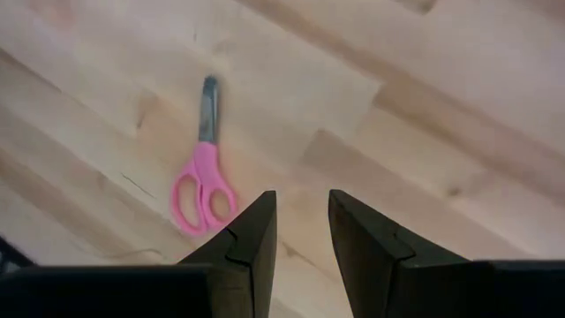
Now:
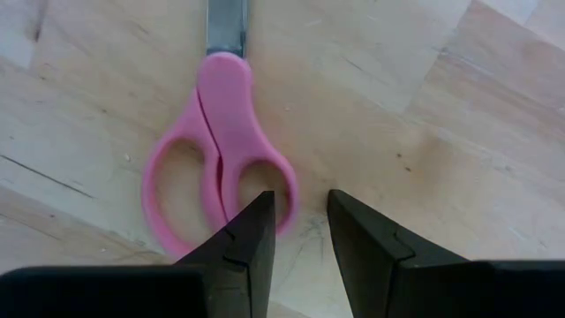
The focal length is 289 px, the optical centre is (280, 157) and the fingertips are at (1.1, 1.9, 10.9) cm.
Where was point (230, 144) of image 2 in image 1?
[206, 181]
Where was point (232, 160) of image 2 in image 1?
[207, 188]
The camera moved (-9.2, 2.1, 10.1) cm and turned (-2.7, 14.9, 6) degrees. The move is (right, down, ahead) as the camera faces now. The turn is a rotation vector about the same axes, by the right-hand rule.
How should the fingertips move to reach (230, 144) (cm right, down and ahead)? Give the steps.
Same point in image 1: (206, 181)
Lens distortion: small
With the camera's turn undone = (206, 181) rotated by (2.7, -14.9, -6) degrees = (121, 182)
Shift in x = 121 − 230 = -109 px
Pixels from centre = 121 − 280 = -159 px
Depth = (focal length × move right − pixels from centre × move ahead) / shift = (289 × (-9.2) − (-159) × 10.1) / (-109) = (-2658.8 − (-1605.9)) / (-109) = -1052.9 / (-109) = 9.7 cm
Right of the camera = (x − centre x) × depth / focal length = (230 − 280) × 9.7 / 289 = -1.7 cm
Down from the camera = (y − centre y) × depth / focal length = (144 − 157) × 9.7 / 289 = -0.4 cm
From the fingertips = (right, down, depth) − fingertips = (-1.7, -0.4, 9.7) − (1.1, 1.9, 10.9) = (-2.8, -2.3, -1.2) cm
Would the fingertips close on that exact spot? no
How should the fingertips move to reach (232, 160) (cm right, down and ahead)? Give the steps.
Same point in image 1: (207, 188)
Lens distortion: small
With the camera's turn undone = (207, 188) rotated by (2.7, -14.9, -6) degrees = (124, 189)
Shift in x = 124 − 232 = -108 px
Pixels from centre = 124 − 280 = -156 px
Depth = (focal length × move right − pixels from centre × move ahead) / shift = (289 × (-9.2) − (-156) × 10.1) / (-108) = (-2658.8 − (-1575.6)) / (-108) = -1083.2 / (-108) = 10.0 cm
Right of the camera = (x − centre x) × depth / focal length = (232 − 280) × 10.0 / 289 = -1.7 cm
Down from the camera = (y − centre y) × depth / focal length = (160 − 157) × 10.0 / 289 = 0.1 cm
From the fingertips = (right, down, depth) − fingertips = (-1.7, 0.1, 10.0) − (1.1, 1.9, 10.9) = (-2.8, -1.8, -0.9) cm
Would the fingertips close on that exact spot? no
